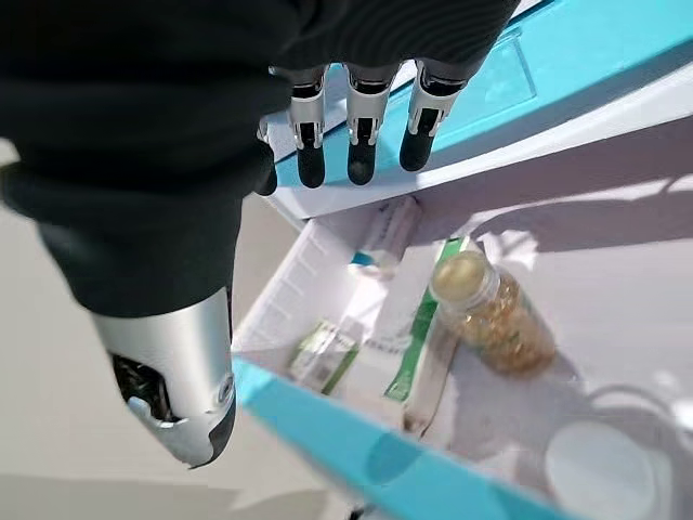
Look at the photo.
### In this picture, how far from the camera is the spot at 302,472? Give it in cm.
Roughly 72.8 centimeters

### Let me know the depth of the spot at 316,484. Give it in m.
Roughly 0.750 meters

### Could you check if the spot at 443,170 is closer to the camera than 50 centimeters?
Yes

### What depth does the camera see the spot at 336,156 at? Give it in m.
Roughly 0.281 meters

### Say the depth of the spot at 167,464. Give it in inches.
Roughly 22.4 inches

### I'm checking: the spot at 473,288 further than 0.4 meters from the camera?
No

